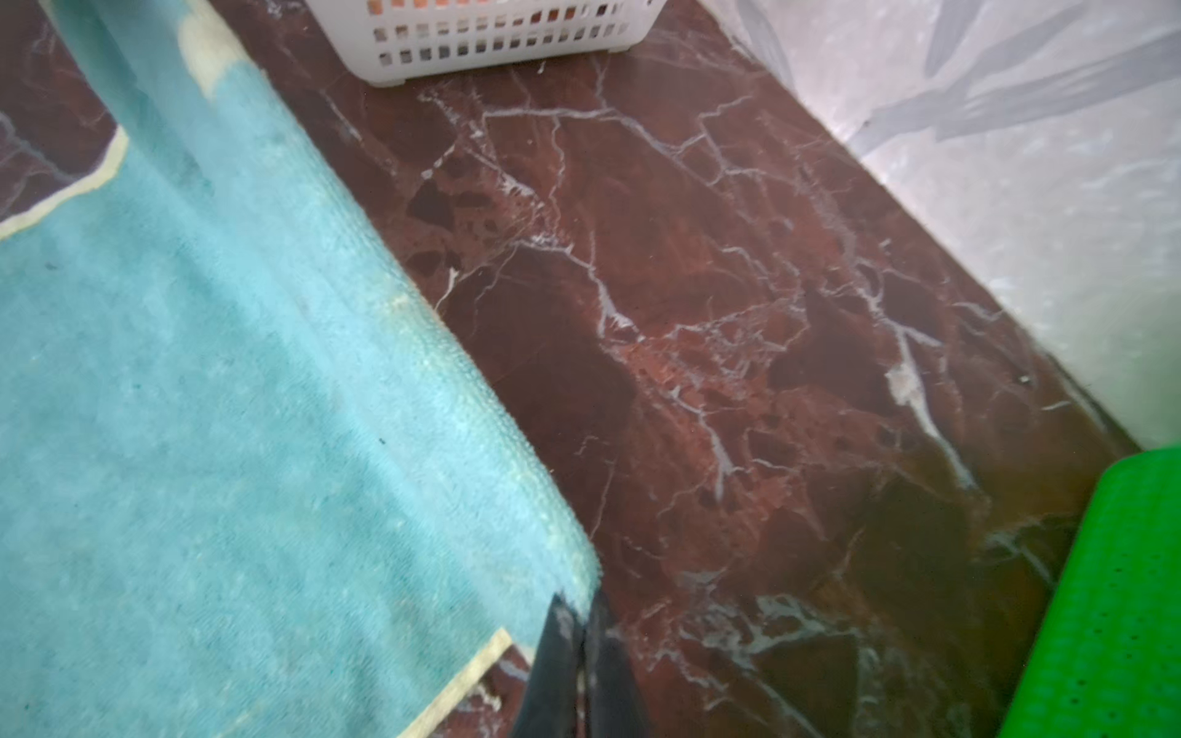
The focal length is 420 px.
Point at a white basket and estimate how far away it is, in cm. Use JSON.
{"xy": [395, 39], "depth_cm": 20.3}
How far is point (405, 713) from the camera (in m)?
0.139
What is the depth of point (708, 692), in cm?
15.8
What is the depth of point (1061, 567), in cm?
19.9
